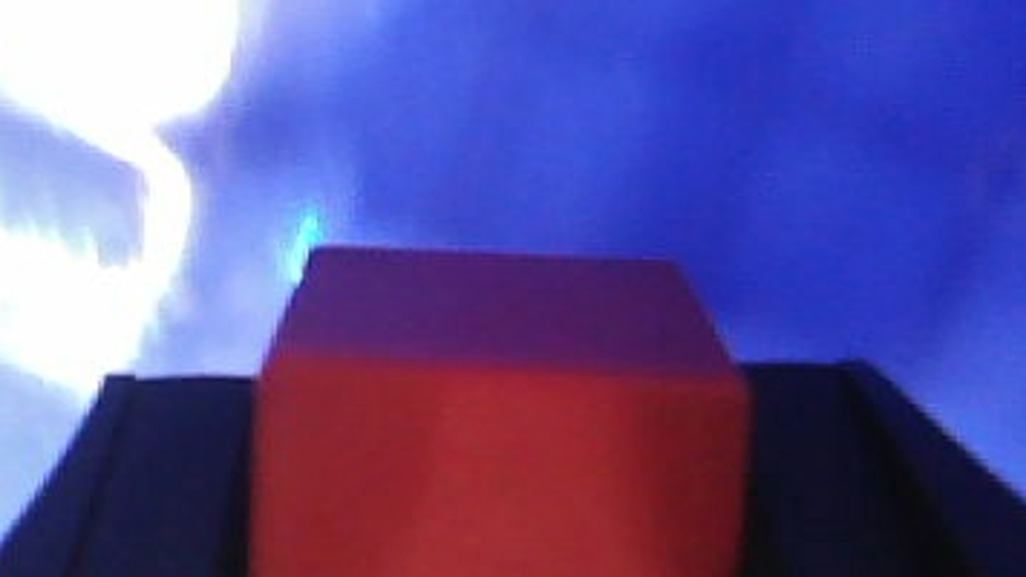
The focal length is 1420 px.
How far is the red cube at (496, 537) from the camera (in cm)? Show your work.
Actual size: about 3.6 cm
Endpoints: (253, 532), (740, 544)
Size in pixels = sqrt((740 - 253)^2 + (544 - 532)^2) = 487 px
Depth = focal length * actual size / size in pixels = 1420 * 3.6 / 487 = 10.5 cm
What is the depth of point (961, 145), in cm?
18.6
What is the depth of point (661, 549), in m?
0.10
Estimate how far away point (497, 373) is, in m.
0.10
